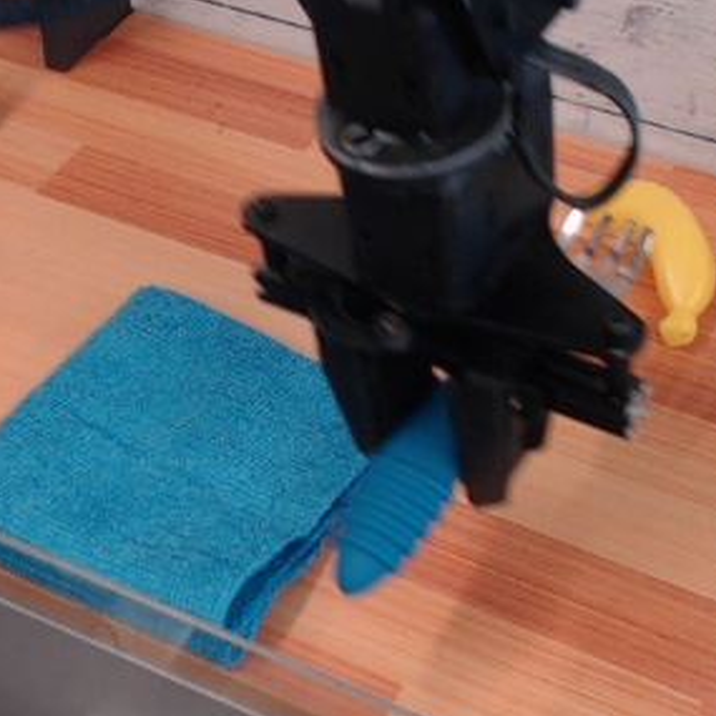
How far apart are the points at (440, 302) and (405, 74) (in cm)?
6.0
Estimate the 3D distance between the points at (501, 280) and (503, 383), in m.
0.023
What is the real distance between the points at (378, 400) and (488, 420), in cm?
4.0
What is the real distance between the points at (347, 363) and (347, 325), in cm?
1.0
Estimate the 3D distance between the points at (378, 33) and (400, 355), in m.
0.112
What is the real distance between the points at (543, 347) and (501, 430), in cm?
2.1
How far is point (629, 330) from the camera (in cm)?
32.3
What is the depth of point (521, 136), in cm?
33.0
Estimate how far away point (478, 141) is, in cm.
30.2
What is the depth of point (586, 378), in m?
0.339
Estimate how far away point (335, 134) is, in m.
0.309
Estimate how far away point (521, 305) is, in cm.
33.2
